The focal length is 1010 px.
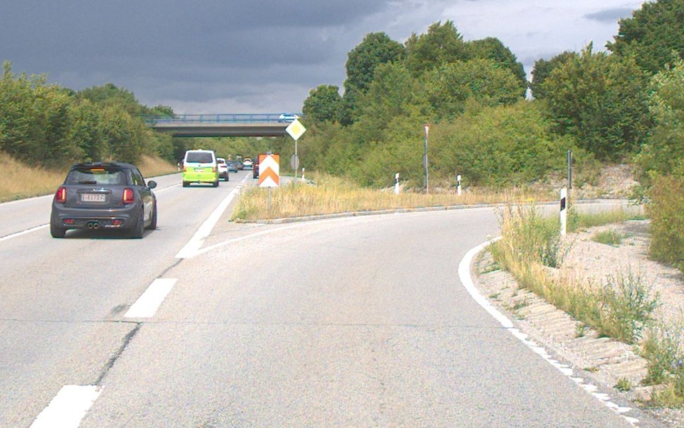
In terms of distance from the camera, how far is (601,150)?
49.2 metres

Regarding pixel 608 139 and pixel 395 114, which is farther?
pixel 395 114

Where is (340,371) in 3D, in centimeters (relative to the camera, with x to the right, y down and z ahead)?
(-1, 110, 745)

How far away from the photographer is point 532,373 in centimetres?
748

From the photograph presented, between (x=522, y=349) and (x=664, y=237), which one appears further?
(x=664, y=237)

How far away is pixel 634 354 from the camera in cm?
792

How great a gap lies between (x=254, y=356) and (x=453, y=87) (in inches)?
2117

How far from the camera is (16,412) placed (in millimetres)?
6083

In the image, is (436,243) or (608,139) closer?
(436,243)

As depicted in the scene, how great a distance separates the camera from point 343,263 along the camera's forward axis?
15.0 m

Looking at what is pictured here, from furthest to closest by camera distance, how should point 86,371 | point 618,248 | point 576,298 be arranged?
point 618,248
point 576,298
point 86,371

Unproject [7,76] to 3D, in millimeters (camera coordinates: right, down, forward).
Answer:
(-20058, -7839, 60003)

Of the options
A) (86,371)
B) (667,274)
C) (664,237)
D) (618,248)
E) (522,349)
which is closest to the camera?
(86,371)

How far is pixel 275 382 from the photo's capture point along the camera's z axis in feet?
23.1

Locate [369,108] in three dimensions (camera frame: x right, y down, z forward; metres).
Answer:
(2.08, -7.79, 78.18)

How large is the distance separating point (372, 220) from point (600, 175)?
25784 millimetres

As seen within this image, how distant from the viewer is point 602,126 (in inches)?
1920

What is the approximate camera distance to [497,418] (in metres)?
6.05

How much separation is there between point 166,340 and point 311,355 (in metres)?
1.36

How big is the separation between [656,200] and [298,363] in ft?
40.5

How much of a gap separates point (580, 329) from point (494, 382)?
2.26 meters

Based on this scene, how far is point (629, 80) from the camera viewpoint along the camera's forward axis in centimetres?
4979

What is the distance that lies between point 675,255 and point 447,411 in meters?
12.1
